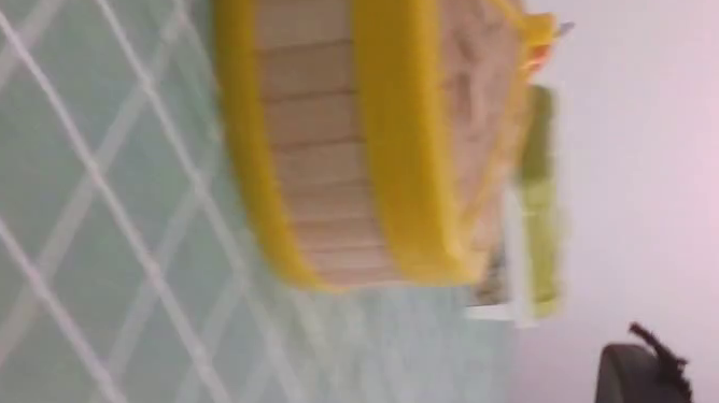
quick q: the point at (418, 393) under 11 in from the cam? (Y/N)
N
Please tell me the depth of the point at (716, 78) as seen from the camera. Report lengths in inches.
38 in
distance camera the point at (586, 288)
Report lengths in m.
1.11 m
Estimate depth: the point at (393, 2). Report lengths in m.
0.35 m
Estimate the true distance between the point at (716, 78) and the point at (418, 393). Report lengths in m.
0.53 m
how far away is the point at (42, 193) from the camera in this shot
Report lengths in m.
0.26 m
